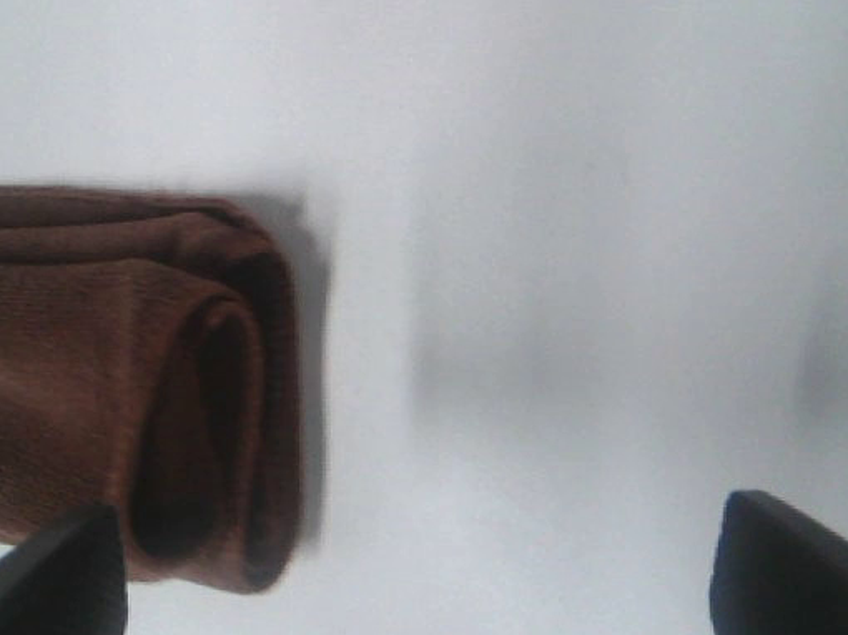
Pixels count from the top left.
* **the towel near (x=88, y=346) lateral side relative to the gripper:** left
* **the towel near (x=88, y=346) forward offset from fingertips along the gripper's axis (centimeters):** 8
